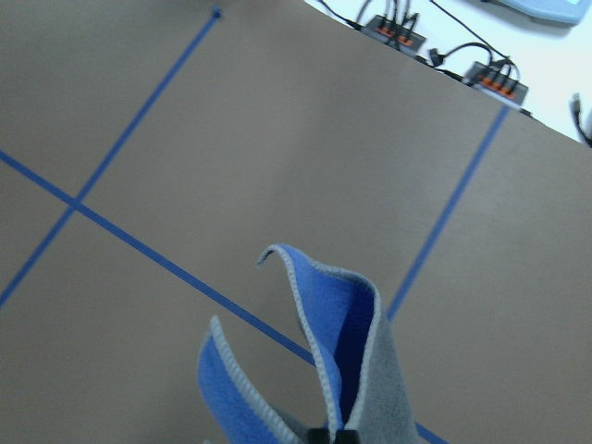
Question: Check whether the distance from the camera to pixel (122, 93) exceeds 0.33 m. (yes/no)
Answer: Yes

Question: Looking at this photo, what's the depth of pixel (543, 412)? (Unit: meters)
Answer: The depth of pixel (543, 412) is 0.448 m.

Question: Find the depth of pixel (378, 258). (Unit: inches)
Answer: The camera is separated from pixel (378, 258) by 19.8 in.

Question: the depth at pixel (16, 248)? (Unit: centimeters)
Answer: Pixel (16, 248) lies at roughly 52.4 cm from the camera.

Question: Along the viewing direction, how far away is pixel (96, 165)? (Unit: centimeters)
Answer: The camera is separated from pixel (96, 165) by 55.2 cm.

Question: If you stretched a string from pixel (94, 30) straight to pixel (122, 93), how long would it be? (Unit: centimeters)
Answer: The 3D distance between pixel (94, 30) and pixel (122, 93) comes to 11.7 cm.

